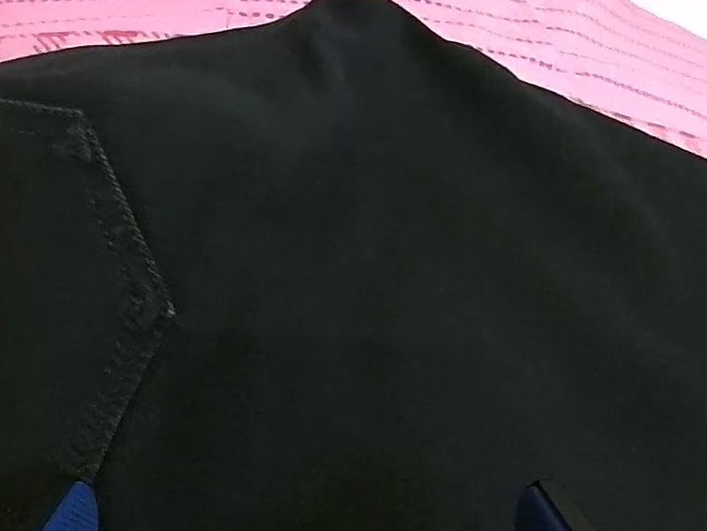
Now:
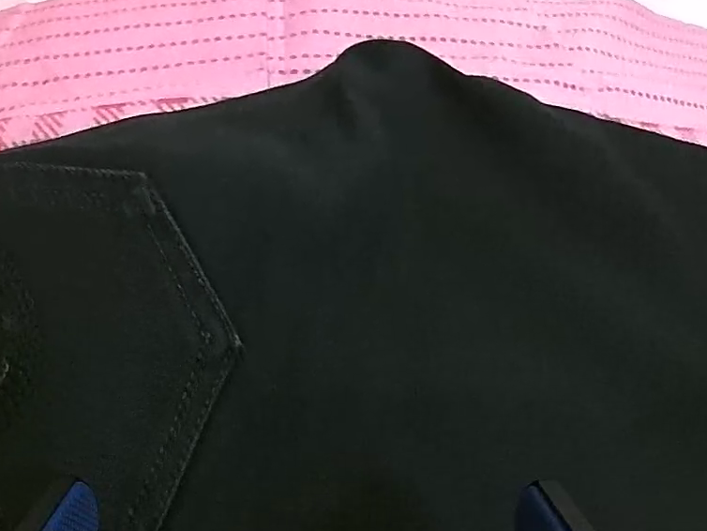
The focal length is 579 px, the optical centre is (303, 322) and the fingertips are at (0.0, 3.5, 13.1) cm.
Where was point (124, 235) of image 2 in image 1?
[52, 179]
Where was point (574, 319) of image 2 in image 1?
[541, 313]
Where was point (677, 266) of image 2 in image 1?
[646, 268]
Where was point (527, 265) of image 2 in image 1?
[495, 252]
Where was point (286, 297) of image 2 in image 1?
[230, 264]
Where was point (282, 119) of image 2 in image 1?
[239, 63]
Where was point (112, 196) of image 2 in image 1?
[43, 134]
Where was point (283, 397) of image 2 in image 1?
[222, 376]
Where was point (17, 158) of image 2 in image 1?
out of view
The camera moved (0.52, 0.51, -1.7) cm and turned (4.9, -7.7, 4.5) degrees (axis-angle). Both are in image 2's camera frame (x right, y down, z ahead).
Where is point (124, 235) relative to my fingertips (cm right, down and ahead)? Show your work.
Same point in image 1: (52, 179)
Lens distortion: too large to triangulate
Depth ≈ 15.6 cm
Right of the camera ≈ -5.0 cm
Down from the camera ≈ -2.4 cm
Offset = (right, down, depth) - fingertips = (-5.0, -2.4, 15.6) - (0.0, 3.5, 13.1) = (-5.0, -5.9, 2.5) cm
Would the fingertips close on that exact spot? no
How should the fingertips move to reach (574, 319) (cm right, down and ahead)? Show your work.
Same point in image 1: (541, 313)
Lens distortion: too large to triangulate
Depth ≈ 16.1 cm
Right of the camera ≈ 8.2 cm
Down from the camera ≈ -0.1 cm
Offset = (right, down, depth) - fingertips = (8.2, -0.1, 16.1) - (0.0, 3.5, 13.1) = (8.2, -3.6, 3.0) cm
Would the fingertips close on that exact spot? no
